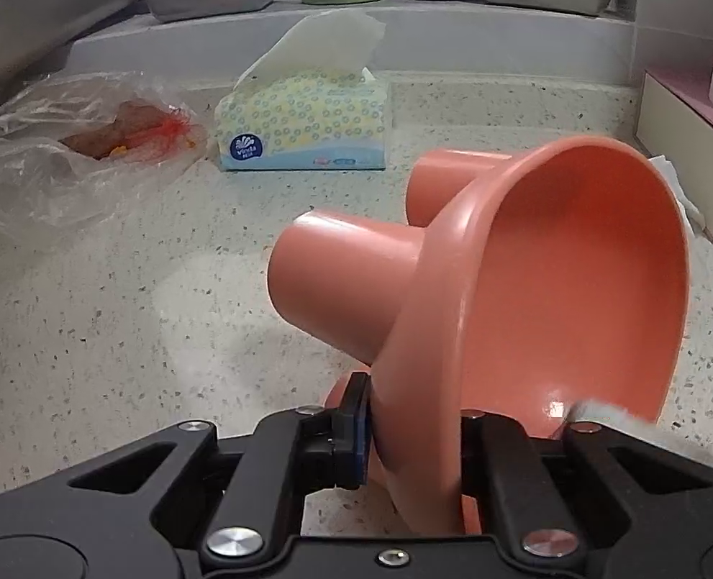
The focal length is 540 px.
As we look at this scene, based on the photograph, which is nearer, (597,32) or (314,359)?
(314,359)

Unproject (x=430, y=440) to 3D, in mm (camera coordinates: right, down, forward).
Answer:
(14, 29, 99)

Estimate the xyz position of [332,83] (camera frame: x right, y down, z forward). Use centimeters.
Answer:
(-2.0, -15.5, 38.5)

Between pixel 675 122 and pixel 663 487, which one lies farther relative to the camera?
pixel 675 122

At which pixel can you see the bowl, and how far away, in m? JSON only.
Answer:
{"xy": [568, 288], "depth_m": 0.188}

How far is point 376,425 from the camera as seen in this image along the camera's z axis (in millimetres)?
116

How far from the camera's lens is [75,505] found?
0.217 ft

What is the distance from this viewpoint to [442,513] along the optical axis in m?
0.10

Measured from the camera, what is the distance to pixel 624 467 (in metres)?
0.08

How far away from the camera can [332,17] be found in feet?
1.08

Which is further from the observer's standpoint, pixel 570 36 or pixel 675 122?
pixel 570 36

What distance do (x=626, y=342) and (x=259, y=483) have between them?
0.16 m

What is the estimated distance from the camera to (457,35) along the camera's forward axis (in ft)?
1.40

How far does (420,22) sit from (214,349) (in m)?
0.33

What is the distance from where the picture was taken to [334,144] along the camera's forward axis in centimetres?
38.9

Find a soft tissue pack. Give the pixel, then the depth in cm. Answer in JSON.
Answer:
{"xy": [305, 123], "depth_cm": 38.2}

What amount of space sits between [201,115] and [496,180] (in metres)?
0.40

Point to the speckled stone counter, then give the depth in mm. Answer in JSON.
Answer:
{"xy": [93, 303], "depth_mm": 294}

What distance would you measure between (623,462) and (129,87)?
1.544 feet

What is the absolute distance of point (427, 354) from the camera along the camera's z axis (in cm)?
10.4
